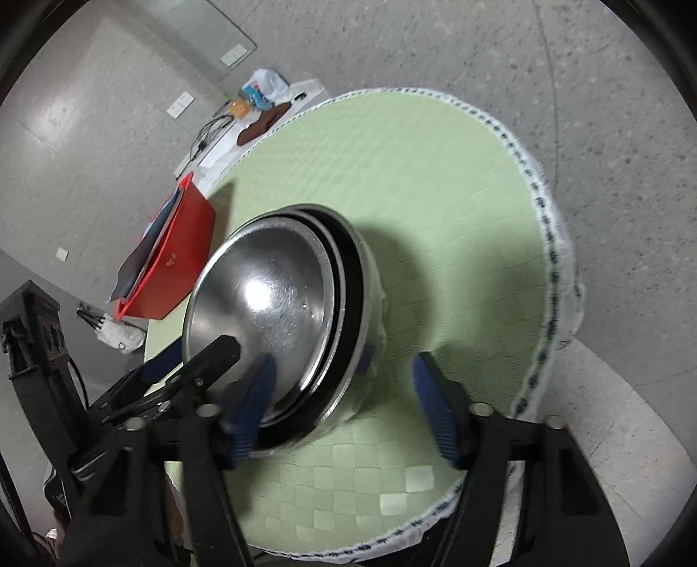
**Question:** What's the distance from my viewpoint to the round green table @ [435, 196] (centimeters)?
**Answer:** ~18.2 cm.

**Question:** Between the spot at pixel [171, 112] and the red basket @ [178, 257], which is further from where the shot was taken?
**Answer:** The spot at pixel [171, 112].

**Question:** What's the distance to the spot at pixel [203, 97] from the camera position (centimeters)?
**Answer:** ~120.5 cm.

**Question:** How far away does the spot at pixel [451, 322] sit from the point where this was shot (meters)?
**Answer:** ~0.142 m.

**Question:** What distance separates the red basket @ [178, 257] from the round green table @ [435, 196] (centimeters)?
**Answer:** ~29.2 cm.

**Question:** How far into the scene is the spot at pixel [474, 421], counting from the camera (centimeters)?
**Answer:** ~6.9 cm.

